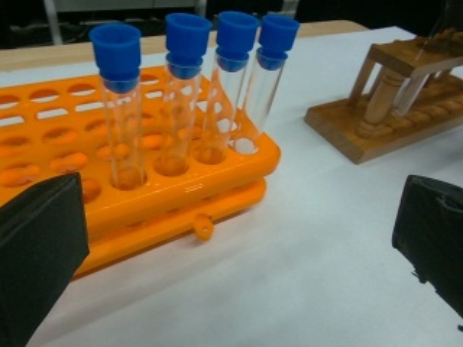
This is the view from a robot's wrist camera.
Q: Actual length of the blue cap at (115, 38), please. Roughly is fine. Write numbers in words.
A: Two centimetres.
